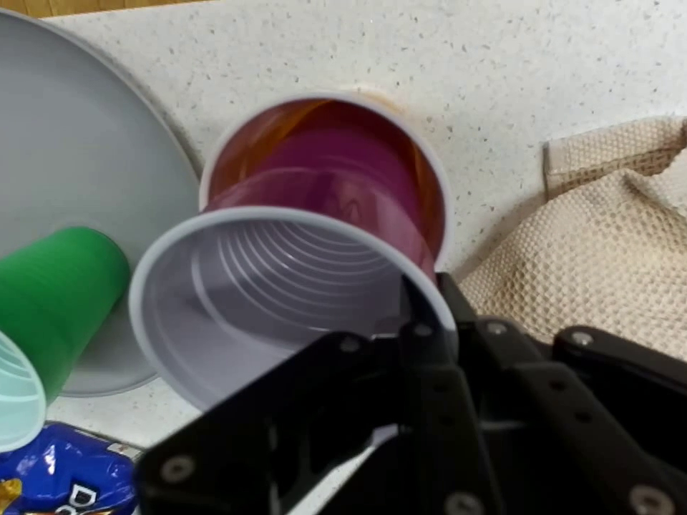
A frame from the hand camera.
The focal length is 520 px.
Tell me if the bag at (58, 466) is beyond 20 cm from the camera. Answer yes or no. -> yes
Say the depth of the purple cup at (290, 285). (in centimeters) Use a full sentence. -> Along the camera's viewing axis, the purple cup at (290, 285) is 19.6 cm out.
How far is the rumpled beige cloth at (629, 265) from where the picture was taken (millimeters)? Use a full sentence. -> Looking through the camera, the rumpled beige cloth at (629, 265) is about 267 mm away.
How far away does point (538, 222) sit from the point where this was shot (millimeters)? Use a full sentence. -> Seen from the camera, point (538, 222) lies at a depth of 271 mm.
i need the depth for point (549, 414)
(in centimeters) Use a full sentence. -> Point (549, 414) sits 9.1 cm from the camera.
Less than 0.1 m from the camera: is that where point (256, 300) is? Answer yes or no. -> no
